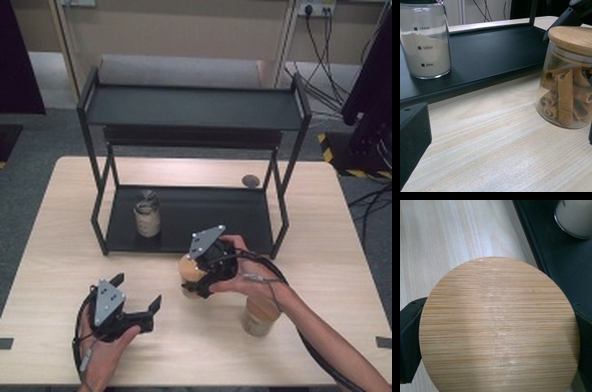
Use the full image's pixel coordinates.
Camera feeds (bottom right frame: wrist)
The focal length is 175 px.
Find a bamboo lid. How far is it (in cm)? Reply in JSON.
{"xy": [499, 323], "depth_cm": 7.4}
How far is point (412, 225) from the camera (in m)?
0.244
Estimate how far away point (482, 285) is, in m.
0.076
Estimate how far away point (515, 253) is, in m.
0.240
